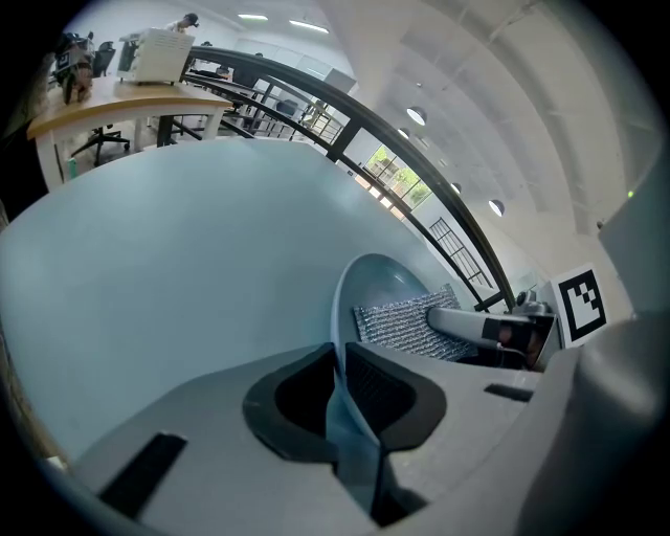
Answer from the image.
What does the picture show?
A fisheye view of a gripper holding a bluish plate over a pale table while a silvery textured cloth or pad is pressed against it, with a bright, railed workspace behind.

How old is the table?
The photo can't tell.

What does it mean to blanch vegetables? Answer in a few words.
Boil briefly, then chill in ice water.

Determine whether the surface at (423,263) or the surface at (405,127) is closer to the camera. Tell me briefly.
The surface at (423,263).

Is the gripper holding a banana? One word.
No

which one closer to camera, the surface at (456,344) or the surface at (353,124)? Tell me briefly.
It looks like the surface at (456,344) is nearer.

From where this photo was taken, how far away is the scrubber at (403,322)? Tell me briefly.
About 6.5in.

